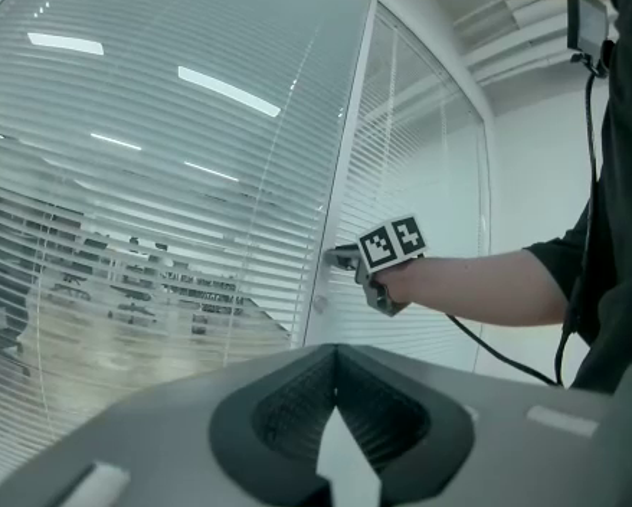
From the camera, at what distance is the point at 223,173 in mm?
387

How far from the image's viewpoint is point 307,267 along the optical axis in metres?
0.468

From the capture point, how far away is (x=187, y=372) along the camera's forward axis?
0.349m

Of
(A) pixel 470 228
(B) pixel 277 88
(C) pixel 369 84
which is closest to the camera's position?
(B) pixel 277 88

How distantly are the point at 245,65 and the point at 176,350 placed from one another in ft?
1.974

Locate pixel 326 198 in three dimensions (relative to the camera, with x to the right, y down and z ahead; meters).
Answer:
(0.022, -0.127, 0.487)

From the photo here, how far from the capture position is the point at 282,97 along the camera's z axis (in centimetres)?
43.5

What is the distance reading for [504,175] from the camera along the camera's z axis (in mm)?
985

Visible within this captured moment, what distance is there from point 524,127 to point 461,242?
40.51 inches

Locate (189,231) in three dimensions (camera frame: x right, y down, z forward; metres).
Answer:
(-0.227, -0.037, 0.363)

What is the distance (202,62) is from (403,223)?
523 millimetres

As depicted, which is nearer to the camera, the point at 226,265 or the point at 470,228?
the point at 226,265

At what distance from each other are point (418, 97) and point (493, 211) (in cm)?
71.7

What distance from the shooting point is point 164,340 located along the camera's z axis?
0.335m

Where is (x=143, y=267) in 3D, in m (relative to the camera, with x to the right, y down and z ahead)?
(-0.294, 0.027, 0.324)

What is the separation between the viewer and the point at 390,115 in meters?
0.604

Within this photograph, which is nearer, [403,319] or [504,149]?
[403,319]

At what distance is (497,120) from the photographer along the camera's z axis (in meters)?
1.035

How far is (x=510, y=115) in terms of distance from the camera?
95.5 cm

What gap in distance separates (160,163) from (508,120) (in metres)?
1.822

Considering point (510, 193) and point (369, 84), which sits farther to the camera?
point (510, 193)

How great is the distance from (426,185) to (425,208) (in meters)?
0.089

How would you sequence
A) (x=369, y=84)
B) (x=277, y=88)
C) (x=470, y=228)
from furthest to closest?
(x=470, y=228) > (x=369, y=84) > (x=277, y=88)
